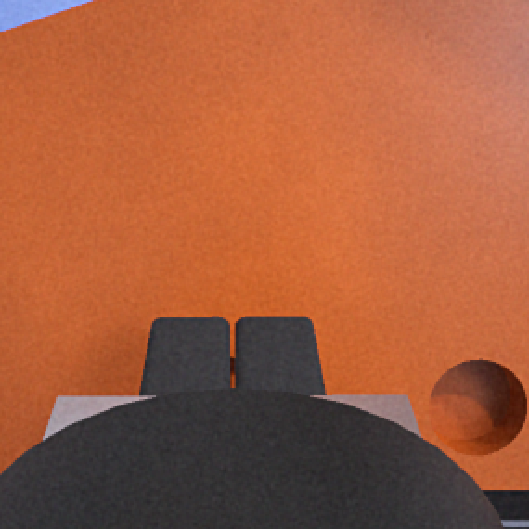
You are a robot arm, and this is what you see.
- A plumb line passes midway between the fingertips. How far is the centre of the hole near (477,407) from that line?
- 5.1cm
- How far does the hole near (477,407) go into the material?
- 1.1cm
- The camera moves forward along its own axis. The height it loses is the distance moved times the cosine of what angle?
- 3 degrees
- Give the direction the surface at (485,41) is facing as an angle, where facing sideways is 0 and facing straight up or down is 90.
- 90 degrees
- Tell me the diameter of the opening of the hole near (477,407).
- 2.0cm
